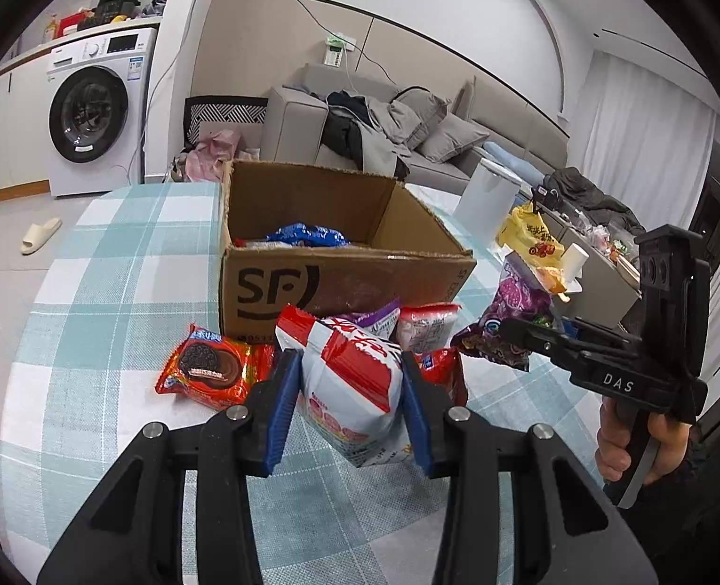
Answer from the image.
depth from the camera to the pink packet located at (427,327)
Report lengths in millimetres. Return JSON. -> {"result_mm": 289}
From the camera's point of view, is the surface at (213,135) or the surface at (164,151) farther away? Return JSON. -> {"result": "surface at (213,135)"}
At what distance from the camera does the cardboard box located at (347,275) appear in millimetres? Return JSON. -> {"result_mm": 239}
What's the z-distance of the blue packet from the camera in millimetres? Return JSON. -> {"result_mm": 334}
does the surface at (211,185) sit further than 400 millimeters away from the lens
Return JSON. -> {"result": true}
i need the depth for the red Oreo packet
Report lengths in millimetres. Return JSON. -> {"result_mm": 217}
